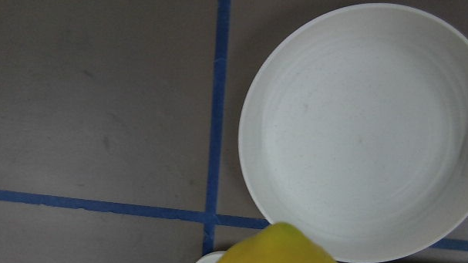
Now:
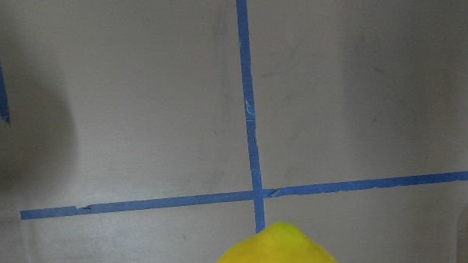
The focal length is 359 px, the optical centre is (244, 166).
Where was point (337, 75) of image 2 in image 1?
[40, 70]
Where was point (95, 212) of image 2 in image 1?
out of view
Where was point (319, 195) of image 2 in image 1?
[18, 205]
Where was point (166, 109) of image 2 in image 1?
out of view
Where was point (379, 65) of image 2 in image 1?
[90, 67]
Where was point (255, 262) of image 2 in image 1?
moved
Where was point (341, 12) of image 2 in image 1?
out of view
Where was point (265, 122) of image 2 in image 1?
out of view
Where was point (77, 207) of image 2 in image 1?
out of view
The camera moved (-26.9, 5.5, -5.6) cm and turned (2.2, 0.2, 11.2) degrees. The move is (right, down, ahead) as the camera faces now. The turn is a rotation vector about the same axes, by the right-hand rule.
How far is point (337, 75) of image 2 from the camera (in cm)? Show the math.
Match in image 1: (40, 70)
Lens distortion: small
With the camera's turn undone = (40, 70) rotated by (-2.2, -0.2, -11.2) degrees = (26, 126)
Parallax in x = 26 - 337 = -311 px
Pixels from centre = 26 - 244 = -218 px
Depth = (focal length · move right - pixels from centre · move ahead) / parallax = (359 · (-26.9) - (-218) · (-5.6)) / (-311) = (-9657.1 - 1220.8) / (-311) = -10877.9 / (-311) = 35.0 cm
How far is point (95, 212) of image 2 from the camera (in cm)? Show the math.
Match in image 1: out of view, so can't triangulate
Depth ≈ 37.3 cm
